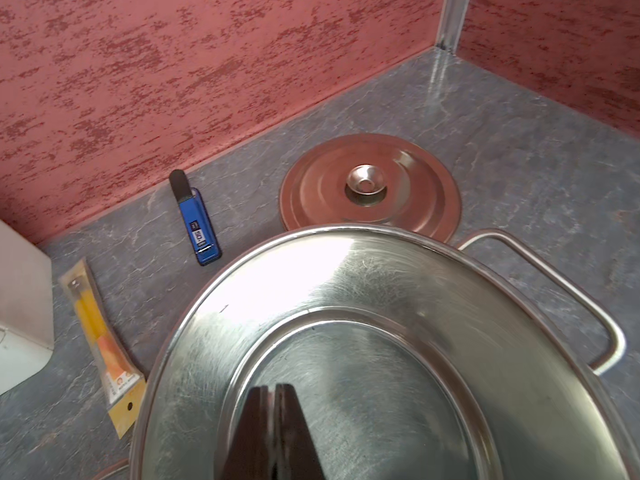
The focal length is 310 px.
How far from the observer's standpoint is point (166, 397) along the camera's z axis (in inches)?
7.83

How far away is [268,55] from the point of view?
0.528 metres

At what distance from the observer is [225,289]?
23.9 centimetres

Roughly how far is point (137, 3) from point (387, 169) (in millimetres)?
418

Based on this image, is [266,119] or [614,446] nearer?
[614,446]

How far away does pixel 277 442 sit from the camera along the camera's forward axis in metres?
0.078

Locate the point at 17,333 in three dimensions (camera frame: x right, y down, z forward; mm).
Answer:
(-362, 105, 319)

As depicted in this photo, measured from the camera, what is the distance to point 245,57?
504 millimetres

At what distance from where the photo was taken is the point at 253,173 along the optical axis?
0.532m

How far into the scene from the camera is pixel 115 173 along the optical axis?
0.495m

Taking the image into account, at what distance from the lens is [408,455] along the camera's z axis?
0.316 meters

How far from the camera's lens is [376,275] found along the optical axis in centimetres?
29.5

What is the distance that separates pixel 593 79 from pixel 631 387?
488mm

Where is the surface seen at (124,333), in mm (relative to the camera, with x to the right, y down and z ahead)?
(-264, 118, 381)

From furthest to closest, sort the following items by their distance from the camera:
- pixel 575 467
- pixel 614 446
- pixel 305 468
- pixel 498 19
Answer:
1. pixel 498 19
2. pixel 575 467
3. pixel 614 446
4. pixel 305 468

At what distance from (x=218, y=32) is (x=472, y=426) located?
0.574 meters

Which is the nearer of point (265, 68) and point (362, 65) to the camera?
point (265, 68)

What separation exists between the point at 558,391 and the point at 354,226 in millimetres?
154

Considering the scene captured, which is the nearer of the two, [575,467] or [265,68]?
[575,467]

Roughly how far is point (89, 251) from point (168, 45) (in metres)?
0.332

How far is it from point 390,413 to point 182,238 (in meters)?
0.356

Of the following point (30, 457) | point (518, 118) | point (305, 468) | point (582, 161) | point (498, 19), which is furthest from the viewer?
point (498, 19)

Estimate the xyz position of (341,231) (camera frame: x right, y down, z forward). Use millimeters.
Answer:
(15, -7, 255)
